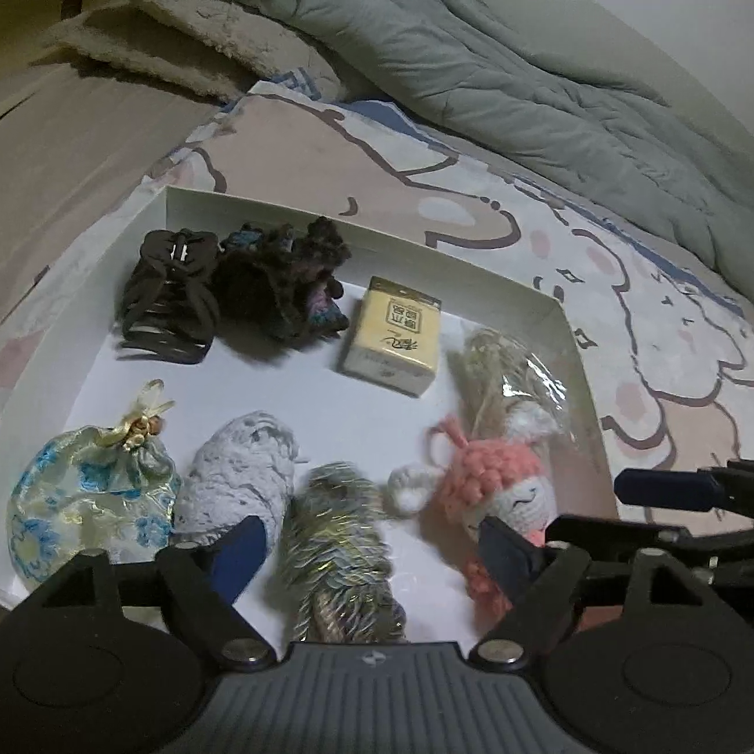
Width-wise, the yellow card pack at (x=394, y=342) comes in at 5.8 cm.
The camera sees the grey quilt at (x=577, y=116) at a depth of 60.9 cm.
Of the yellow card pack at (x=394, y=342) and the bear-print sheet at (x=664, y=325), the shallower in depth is the yellow card pack.
